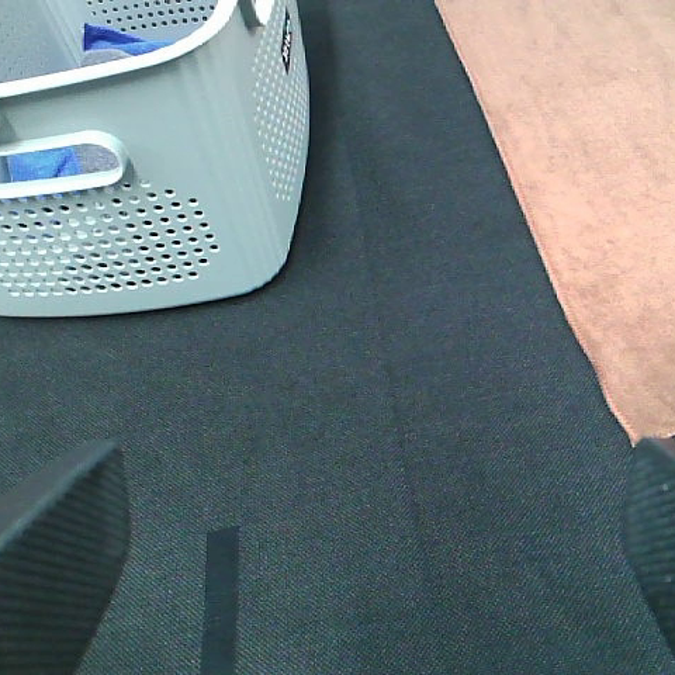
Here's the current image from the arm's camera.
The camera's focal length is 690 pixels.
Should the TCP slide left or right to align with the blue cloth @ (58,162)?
Left.
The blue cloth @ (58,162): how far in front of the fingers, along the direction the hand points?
About 13.8 in.
